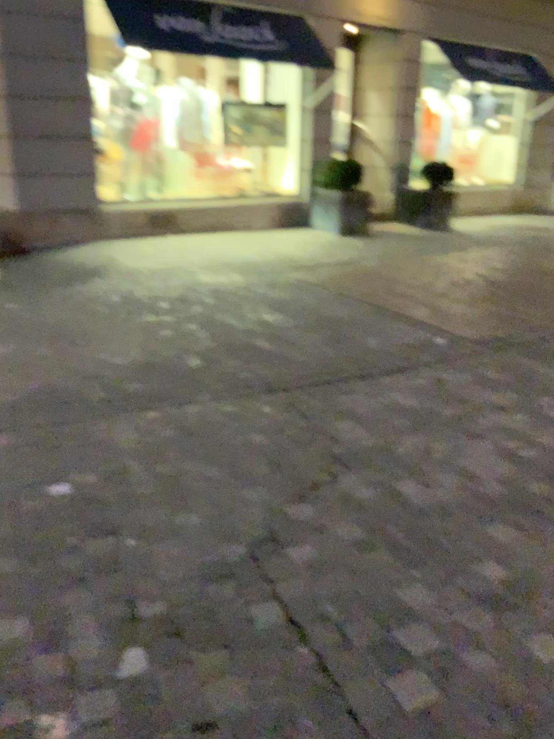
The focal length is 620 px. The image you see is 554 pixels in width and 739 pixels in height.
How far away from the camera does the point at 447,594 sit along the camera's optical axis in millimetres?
1882

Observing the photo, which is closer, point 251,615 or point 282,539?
point 251,615

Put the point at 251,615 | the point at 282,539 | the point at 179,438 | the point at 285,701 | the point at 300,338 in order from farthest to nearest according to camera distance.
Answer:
the point at 300,338 > the point at 179,438 > the point at 282,539 > the point at 251,615 > the point at 285,701

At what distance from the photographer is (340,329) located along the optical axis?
177 inches

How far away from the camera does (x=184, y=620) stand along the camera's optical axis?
69.3 inches

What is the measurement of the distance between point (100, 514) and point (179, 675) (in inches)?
31.5

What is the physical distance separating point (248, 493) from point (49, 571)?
0.77 meters

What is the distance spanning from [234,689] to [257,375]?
2.19m

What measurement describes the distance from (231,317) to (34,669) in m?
3.28

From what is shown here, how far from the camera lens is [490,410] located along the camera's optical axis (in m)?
3.25

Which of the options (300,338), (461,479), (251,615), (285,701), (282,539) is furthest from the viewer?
(300,338)

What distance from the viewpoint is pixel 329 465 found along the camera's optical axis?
2.65m

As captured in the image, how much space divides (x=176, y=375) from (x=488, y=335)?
7.62 ft

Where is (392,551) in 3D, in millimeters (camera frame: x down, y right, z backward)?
(633, 389, -2082)

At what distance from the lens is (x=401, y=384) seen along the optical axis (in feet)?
11.7

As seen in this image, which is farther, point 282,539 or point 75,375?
point 75,375

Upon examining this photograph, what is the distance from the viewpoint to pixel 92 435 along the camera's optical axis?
2.82m

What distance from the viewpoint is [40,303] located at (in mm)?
4781

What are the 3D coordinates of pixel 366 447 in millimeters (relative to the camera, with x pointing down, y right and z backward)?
(388, 409, -2814)

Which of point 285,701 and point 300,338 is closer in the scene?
point 285,701

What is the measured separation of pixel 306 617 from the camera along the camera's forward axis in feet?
5.85

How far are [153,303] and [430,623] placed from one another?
143 inches

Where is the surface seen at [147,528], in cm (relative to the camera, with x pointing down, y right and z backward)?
(58, -45, -216)
